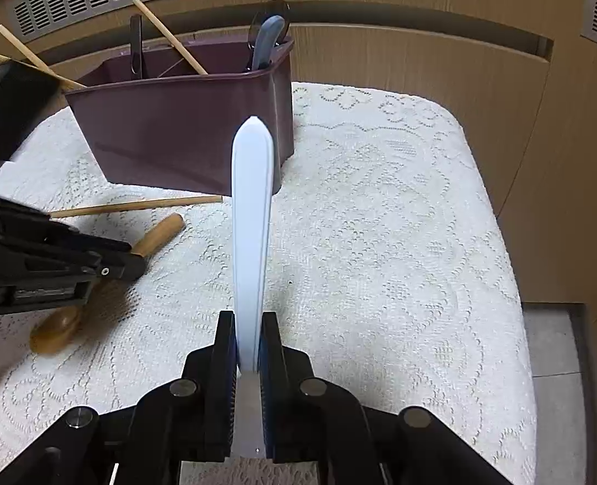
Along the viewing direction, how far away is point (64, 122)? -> 0.387 m
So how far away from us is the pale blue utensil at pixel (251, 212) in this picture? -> 0.091 m
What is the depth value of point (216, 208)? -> 0.258 m
